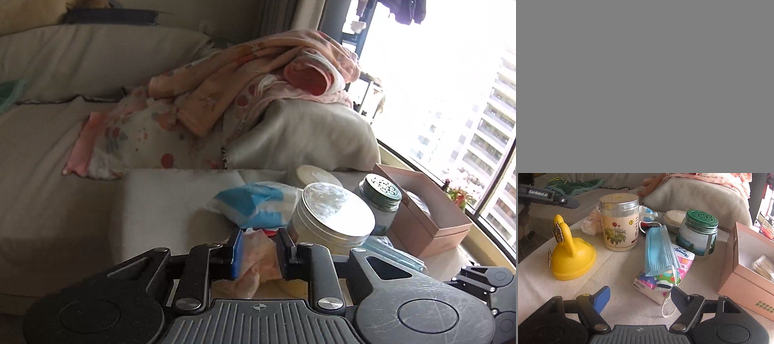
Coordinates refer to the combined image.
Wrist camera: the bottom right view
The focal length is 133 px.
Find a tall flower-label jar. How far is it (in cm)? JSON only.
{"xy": [620, 222], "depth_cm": 22.5}
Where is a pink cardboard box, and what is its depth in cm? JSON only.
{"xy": [748, 285], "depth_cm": 14.2}
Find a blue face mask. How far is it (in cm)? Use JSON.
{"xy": [659, 251], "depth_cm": 21.1}
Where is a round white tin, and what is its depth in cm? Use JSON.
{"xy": [674, 217], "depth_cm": 31.3}
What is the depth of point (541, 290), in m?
0.180
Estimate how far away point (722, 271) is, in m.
0.220
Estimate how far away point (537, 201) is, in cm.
14.7
